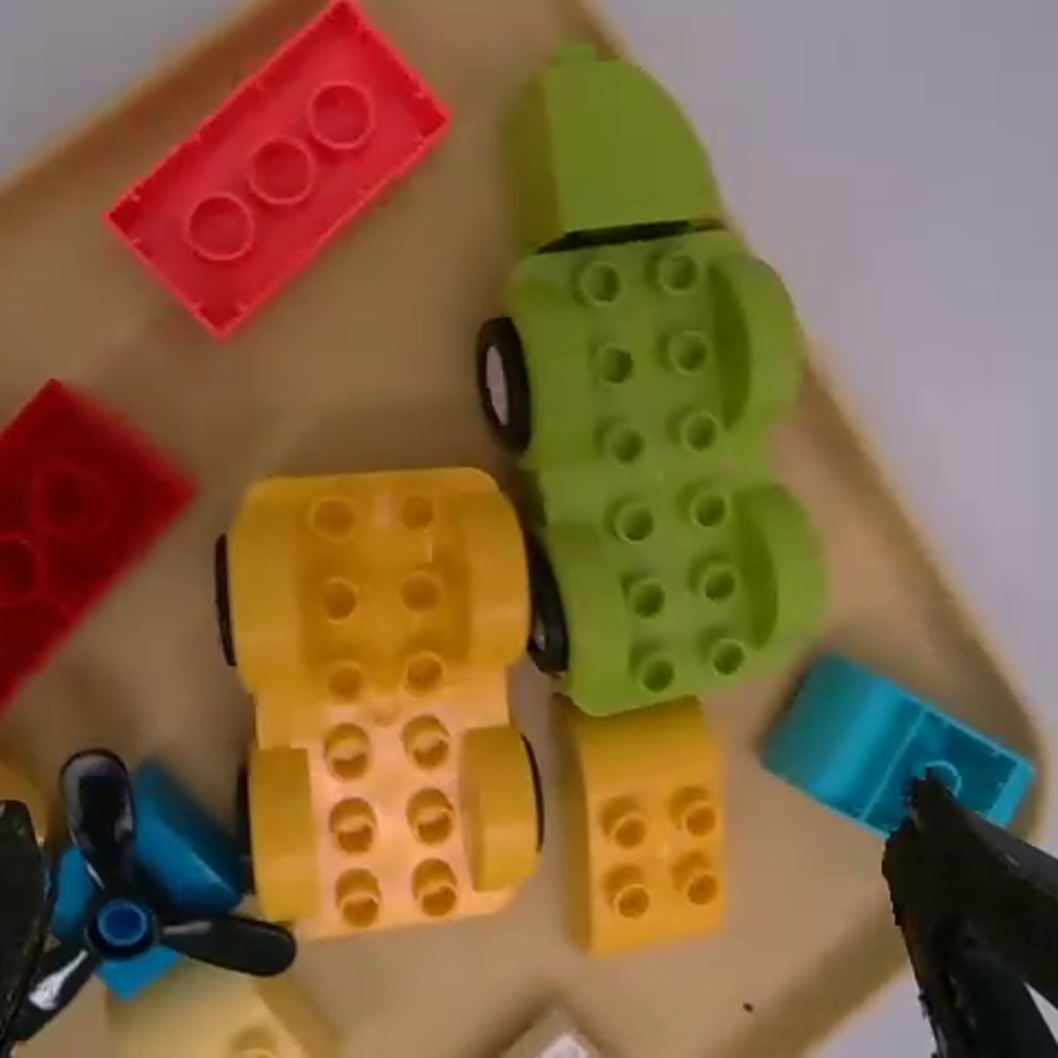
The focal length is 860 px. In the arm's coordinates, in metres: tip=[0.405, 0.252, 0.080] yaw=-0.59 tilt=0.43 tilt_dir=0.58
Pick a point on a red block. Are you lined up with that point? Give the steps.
Red block: pixel (336, 120)
Spot straight below the gripper: (386, 687)
Offset right in the picture ≈ -0.008 m
Offset up in the picture ≈ 0.113 m
Picture right, in the arm's axes = (cos(yaw), sin(yaw)) = (cos(-0.59), sin(-0.59)) = (0.831, -0.556)
Picture up, in the arm's axes = (-sin(yaw), cos(yaw)) = (0.556, 0.831)
Move = offset right * picture right + offset up * picture up = -0.008 * (0.831, -0.556) + 0.113 * (0.556, 0.831) = (0.056, 0.098) m
New position = tip + move = (0.405, 0.252) + (0.056, 0.098) = (0.461, 0.350) m
Length of the move = sqrt(0.056^2 + 0.098^2) = 0.113 m
Lined up (within 0.02 m)? 0.113 >= 0.02, so no
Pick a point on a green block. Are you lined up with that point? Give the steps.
Green block: pixel (605, 148)
Spot straight below the gripper: (386, 687)
Offset right in the picture ≈ 0.042 m
Offset up in the picture ≈ 0.104 m
Picture right, in the arm's axes = (cos(yaw), sin(yaw)) = (cos(-0.59), sin(-0.59)) = (0.831, -0.556)
Picture up, in the arm's axes = (-sin(yaw), cos(yaw)) = (0.556, 0.831)
Move = offset right * picture right + offset up * picture up = 0.042 * (0.831, -0.556) + 0.104 * (0.556, 0.831) = (0.093, 0.063) m
New position = tip + move = (0.405, 0.252) + (0.093, 0.063) = (0.498, 0.315) m
Length of the move = sqrt(0.093^2 + 0.063^2) = 0.112 m
Lined up (within 0.02 m)? 0.112 >= 0.02, so no
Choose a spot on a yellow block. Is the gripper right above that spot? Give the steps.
Yellow block: pixel (640, 770)
Spot straight below the gripper: (386, 687)
Offset right in the picture ≈ 0.057 m
Offset up in the picture ≈ -0.023 m
Picture right, in the arm's axes = (cos(yaw), sin(yaw)) = (cos(-0.59), sin(-0.59)) = (0.831, -0.556)
Picture up, in the arm's axes = (-sin(yaw), cos(yaw)) = (0.556, 0.831)
Move = offset right * picture right + offset up * picture up = 0.057 * (0.831, -0.556) + (-0.023) * (0.556, 0.831) = (0.035, -0.051) m
New position = tip + move = (0.405, 0.252) + (0.035, -0.051) = (0.440, 0.201) m
Length of the move = sqrt(0.035^2 + (-0.051)^2) = 0.062 m
Lined up (within 0.02 m)? 0.062 >= 0.02, so no
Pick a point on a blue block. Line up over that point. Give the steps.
Blue block: pixel (856, 737)
Spot straight below the gripper: (386, 687)
Offset right in the picture ≈ 0.109 m
Offset up in the picture ≈ -0.019 m
Picture right, in the arm's axes = (cos(yaw), sin(yaw)) = (cos(-0.59), sin(-0.59)) = (0.831, -0.556)
Picture up, in the arm's axes = (-sin(yaw), cos(yaw)) = (0.556, 0.831)
Move = offset right * picture right + offset up * picture up = 0.109 * (0.831, -0.556) + (-0.019) * (0.556, 0.831) = (0.080, -0.076) m
New position = tip + move = (0.405, 0.252) + (0.080, -0.076) = (0.485, 0.176) m
Length of the move = sqrt(0.080^2 + (-0.076)^2) = 0.110 m
Lined up before the move (within 0.02 m)? 0.110 >= 0.02, so no
